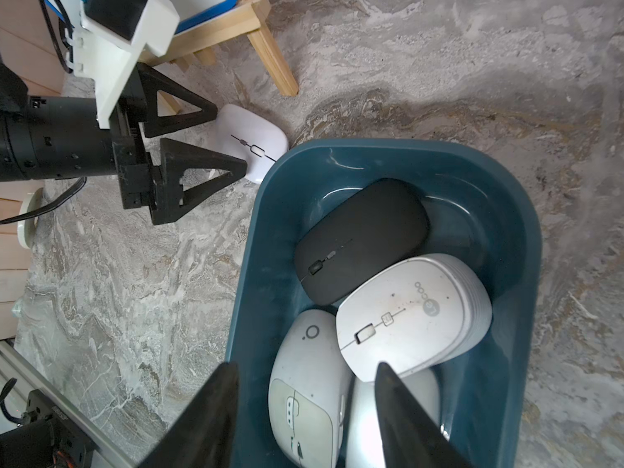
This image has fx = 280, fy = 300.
Query: The white mouse at (410, 313), length end to end in mm? Leave out the unit.
Result: 100
Query: Need depth of the storage box from the camera. Report lengths in mm. Leave out the unit.
Result: 130
Query: The black mouse at (363, 239) or the white mouse at (410, 313): which one is farther away from the camera?
Result: black mouse
